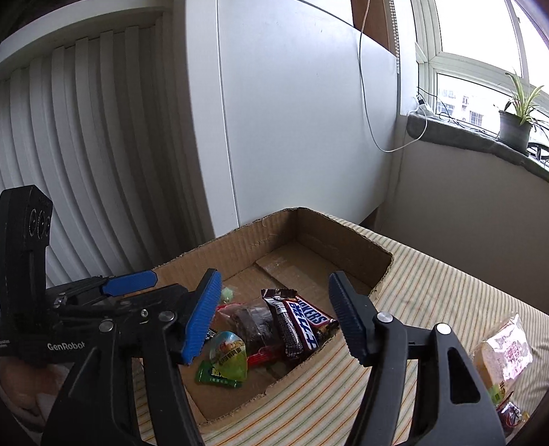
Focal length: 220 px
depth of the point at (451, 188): 51cm
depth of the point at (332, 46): 27cm
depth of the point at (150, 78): 22cm
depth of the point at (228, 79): 19cm
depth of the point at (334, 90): 32cm
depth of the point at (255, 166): 26cm
